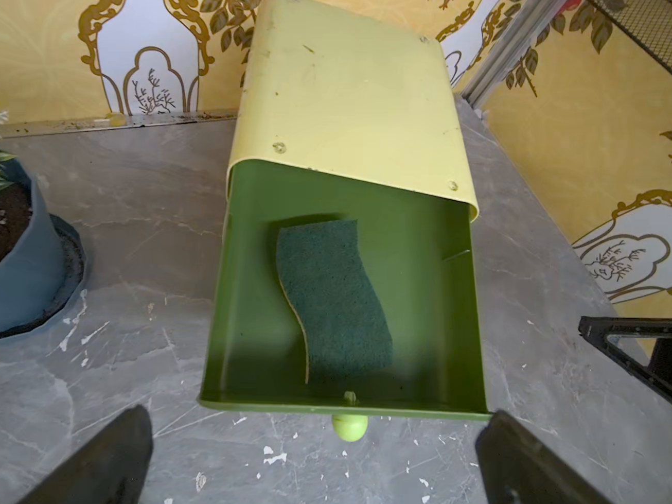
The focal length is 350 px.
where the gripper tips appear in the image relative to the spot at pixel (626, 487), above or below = above
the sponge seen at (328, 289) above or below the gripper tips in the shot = above
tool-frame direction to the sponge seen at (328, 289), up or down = down
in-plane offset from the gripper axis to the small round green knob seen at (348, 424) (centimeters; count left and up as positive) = [-2.5, -11.3]
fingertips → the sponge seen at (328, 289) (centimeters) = 16.7
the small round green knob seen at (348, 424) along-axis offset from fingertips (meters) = 0.083
